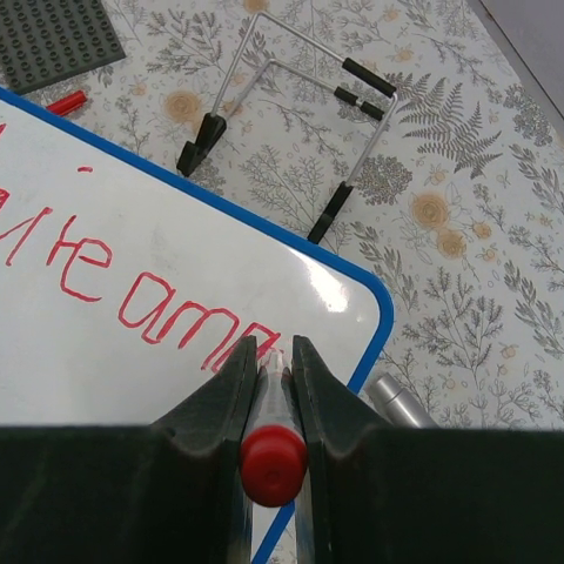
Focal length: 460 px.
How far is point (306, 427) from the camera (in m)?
0.082
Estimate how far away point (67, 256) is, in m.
0.222
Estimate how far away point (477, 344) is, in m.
0.449
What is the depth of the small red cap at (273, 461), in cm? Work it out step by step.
Real span ≈ 1.2 cm
Edge pixels: (273, 425), (273, 507)
Span in the image = 507 − 425 = 82 px
Distance = focal length × real span / span in the image = 460 × 1.2 / 82 = 6.7 cm
